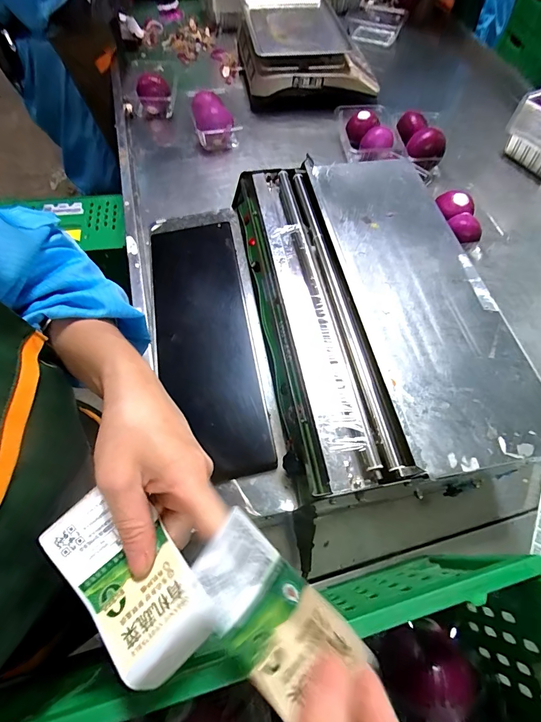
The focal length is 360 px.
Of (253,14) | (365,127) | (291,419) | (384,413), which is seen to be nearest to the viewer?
(384,413)

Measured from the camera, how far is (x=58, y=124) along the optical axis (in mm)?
1138

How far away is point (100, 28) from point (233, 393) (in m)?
1.105

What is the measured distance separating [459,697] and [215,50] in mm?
1487

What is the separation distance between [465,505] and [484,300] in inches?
11.43

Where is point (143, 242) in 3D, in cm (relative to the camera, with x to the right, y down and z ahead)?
(-24.4, -22.8, 70.9)

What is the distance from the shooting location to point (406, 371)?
0.398 metres

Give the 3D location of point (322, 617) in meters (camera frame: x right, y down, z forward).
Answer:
(0.024, 0.117, 0.163)

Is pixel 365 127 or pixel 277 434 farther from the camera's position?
pixel 365 127

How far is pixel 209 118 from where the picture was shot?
825 millimetres

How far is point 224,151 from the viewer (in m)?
0.886

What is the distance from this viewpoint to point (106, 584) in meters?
0.215

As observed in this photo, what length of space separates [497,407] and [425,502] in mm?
226

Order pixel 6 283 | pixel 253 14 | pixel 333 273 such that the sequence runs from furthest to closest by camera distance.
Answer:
pixel 253 14 → pixel 333 273 → pixel 6 283

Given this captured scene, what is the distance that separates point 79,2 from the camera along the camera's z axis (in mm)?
864

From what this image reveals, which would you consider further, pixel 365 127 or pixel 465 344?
pixel 365 127

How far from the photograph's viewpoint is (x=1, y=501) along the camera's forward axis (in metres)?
0.209

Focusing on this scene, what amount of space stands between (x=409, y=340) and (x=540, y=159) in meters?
0.762

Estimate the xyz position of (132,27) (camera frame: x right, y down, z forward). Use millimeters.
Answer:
(-418, -1012, 1131)

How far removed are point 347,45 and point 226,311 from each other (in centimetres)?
92.2

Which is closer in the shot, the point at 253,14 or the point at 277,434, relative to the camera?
the point at 277,434

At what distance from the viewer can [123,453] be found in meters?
0.210

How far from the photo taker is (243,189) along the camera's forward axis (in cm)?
56.7
